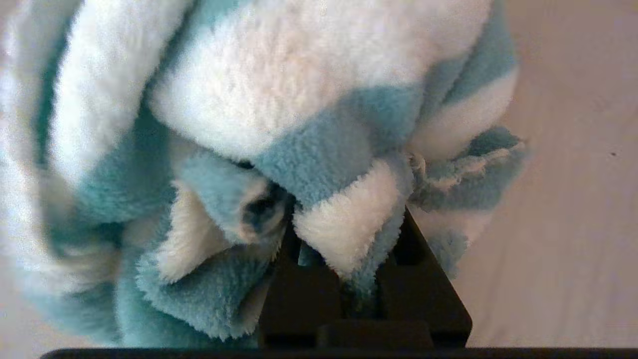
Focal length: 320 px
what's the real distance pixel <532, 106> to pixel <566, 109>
~2.0 centimetres
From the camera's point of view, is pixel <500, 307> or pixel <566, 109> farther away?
pixel <566, 109>
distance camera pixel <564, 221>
~16.9 centimetres
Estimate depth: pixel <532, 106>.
~18.4 centimetres
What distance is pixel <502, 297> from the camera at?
~15.9 centimetres
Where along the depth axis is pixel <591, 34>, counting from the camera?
~19.6 centimetres
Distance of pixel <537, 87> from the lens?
~18.7 centimetres
